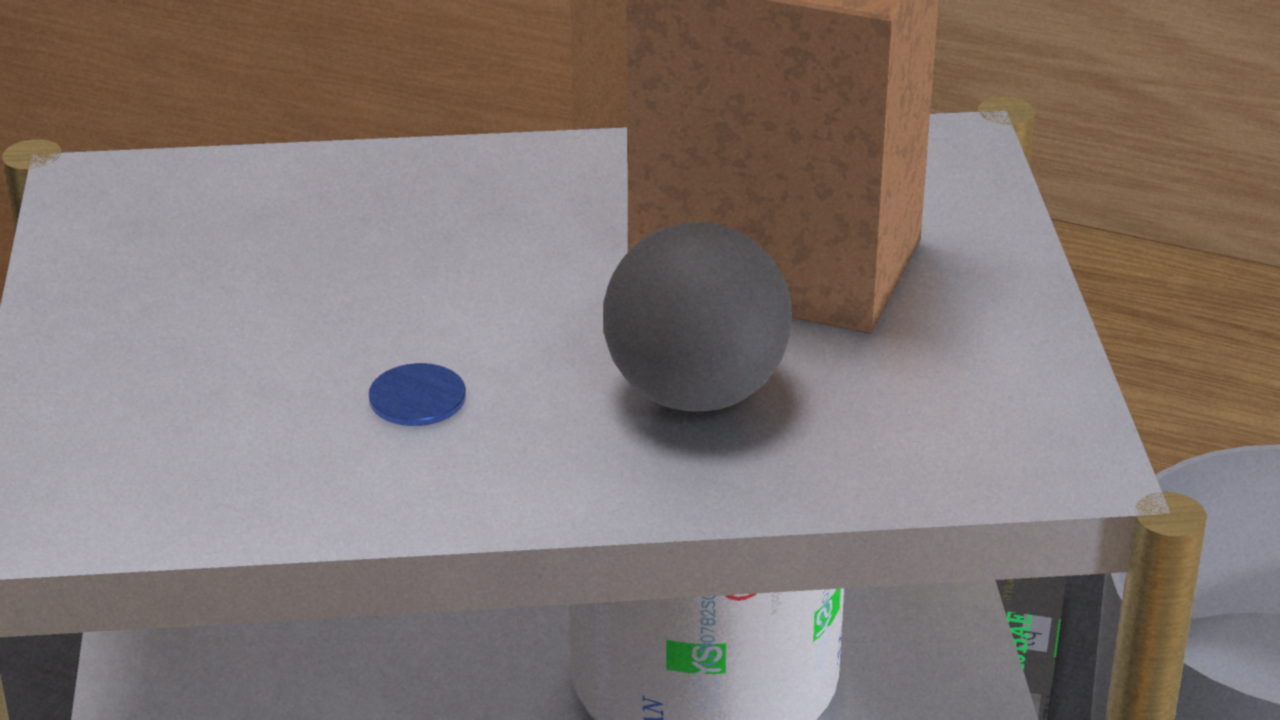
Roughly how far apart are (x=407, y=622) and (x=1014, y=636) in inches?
18.21

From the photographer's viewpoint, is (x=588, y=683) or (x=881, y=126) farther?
(x=588, y=683)

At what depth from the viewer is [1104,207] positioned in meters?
2.633

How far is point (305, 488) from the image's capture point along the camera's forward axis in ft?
1.852

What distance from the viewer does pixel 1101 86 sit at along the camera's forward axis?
8.397ft

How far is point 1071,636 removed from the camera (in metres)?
1.155

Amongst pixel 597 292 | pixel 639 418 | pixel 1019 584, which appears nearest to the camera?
pixel 639 418

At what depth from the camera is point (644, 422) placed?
0.584 meters

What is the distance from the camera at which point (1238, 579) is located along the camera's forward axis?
3.775ft

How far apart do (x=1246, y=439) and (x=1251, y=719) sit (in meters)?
1.410

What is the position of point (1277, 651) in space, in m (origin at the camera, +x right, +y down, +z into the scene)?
(0.283, 0.129, 1.140)

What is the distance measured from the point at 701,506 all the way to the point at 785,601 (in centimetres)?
10.3

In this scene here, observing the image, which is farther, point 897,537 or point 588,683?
point 588,683

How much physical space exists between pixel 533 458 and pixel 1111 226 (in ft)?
7.009

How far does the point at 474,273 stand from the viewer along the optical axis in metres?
0.635

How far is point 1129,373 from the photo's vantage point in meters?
2.447

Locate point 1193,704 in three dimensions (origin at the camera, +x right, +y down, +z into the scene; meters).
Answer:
(0.217, 0.135, 1.006)
